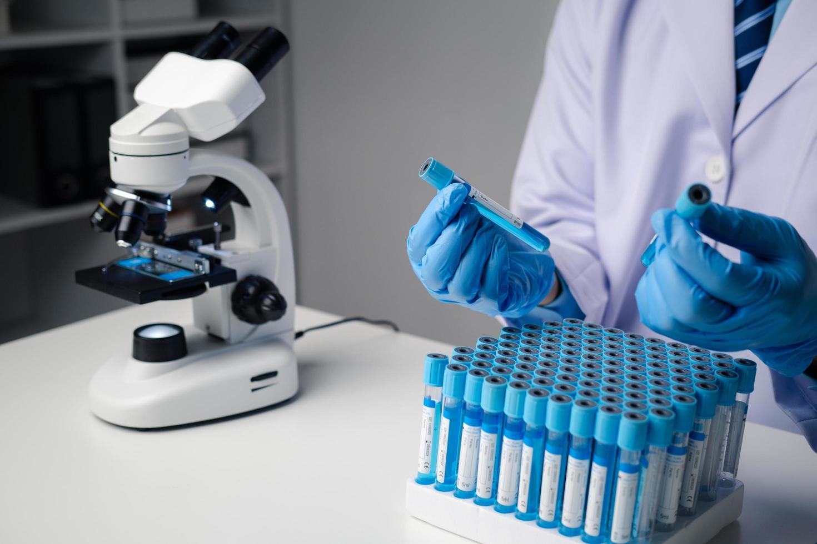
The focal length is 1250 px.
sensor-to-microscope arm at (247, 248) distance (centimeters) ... 113.9
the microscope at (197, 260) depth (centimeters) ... 108.4
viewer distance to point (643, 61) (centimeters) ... 119.6
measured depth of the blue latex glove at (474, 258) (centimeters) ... 98.1
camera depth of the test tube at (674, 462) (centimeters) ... 87.3
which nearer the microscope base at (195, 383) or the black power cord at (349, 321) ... microscope base
